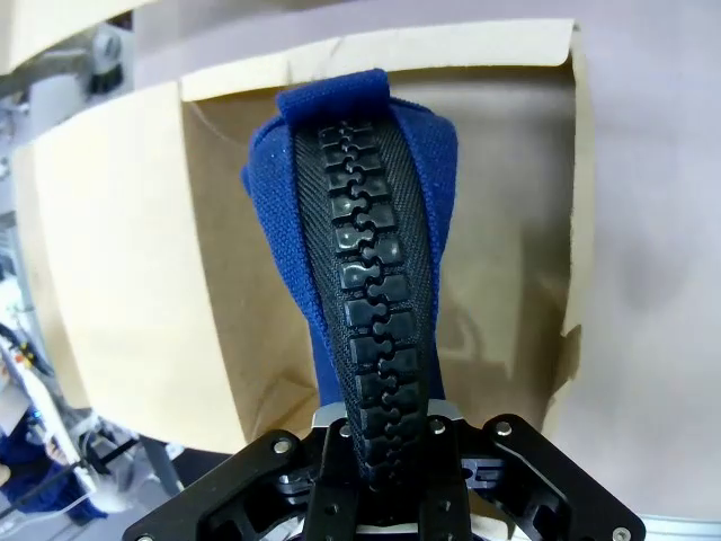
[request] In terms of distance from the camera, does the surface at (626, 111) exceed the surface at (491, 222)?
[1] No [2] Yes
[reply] [1]
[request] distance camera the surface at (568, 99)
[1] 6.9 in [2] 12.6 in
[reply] [1]
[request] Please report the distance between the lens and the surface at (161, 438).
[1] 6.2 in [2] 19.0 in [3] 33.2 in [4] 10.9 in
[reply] [4]
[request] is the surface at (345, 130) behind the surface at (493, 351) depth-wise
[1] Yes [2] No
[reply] [2]
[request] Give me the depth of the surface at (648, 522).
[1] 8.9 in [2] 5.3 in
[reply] [1]
